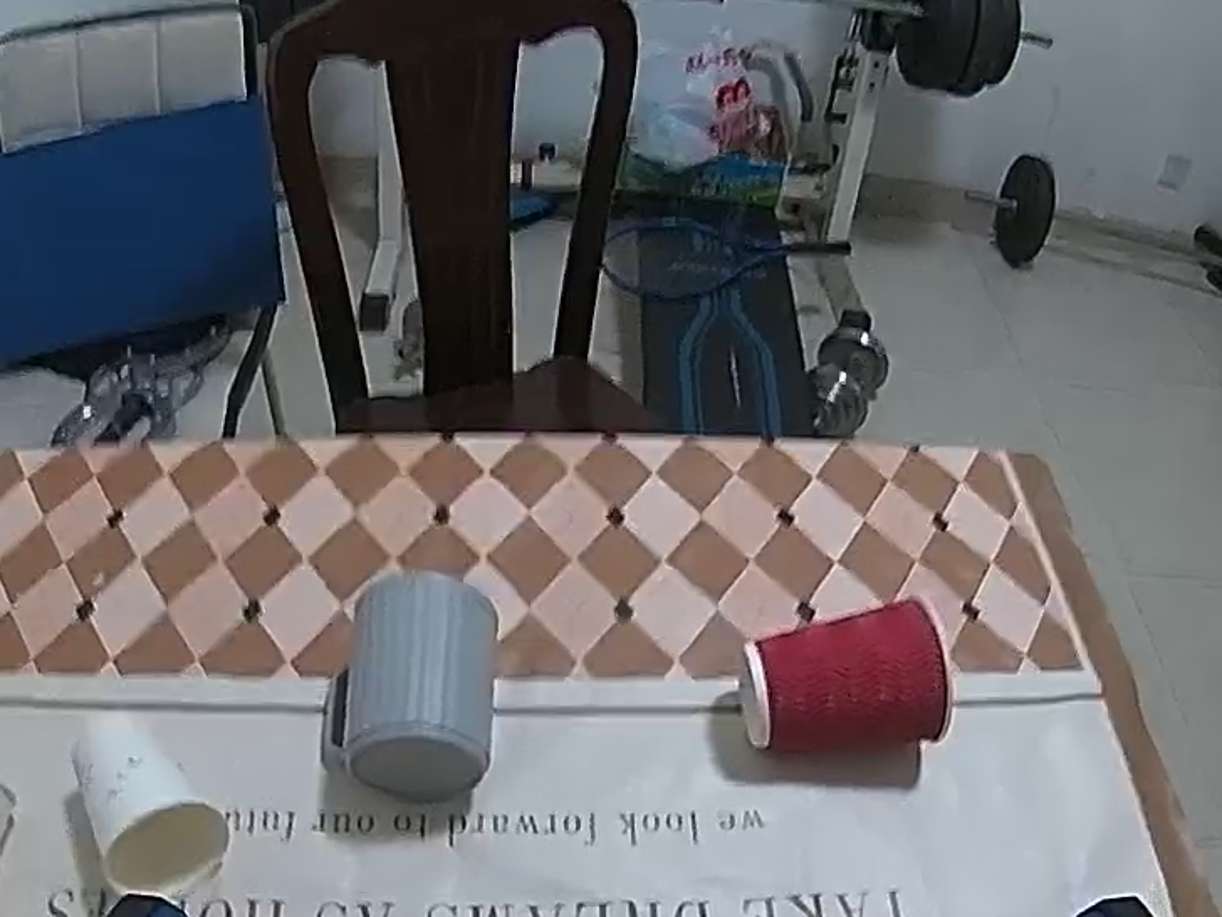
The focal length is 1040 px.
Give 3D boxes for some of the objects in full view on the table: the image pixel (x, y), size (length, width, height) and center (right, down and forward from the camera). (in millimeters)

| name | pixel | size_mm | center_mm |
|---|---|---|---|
| white paper cup | [151, 833] | [89, 70, 71] | [-260, 179, 509] |
| gray mug | [408, 716] | [103, 101, 86] | [-117, 133, 564] |

